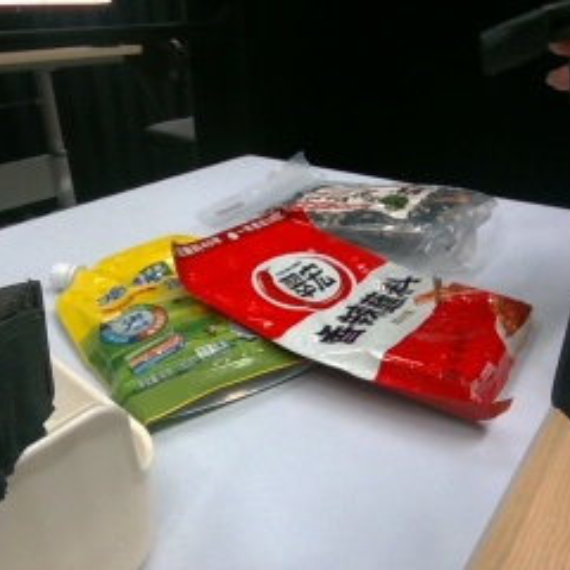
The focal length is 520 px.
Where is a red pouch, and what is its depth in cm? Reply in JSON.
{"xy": [423, 338], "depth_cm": 29.2}
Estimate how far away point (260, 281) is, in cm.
34.3
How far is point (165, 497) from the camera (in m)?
0.225
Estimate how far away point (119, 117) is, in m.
2.496
